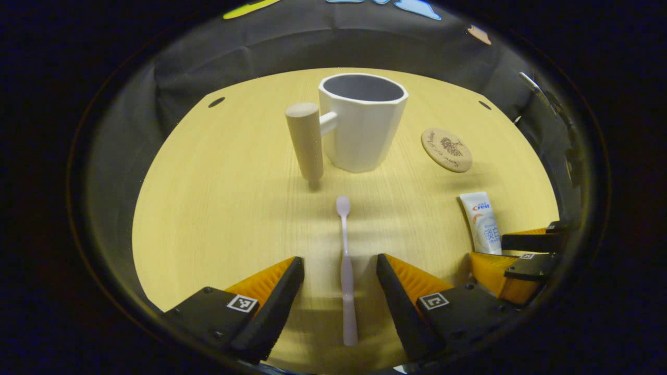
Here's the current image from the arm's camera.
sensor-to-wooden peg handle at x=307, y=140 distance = 4.8 inches
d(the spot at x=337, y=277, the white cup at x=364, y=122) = 6.6 inches
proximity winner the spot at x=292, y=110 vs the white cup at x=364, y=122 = The spot at x=292, y=110
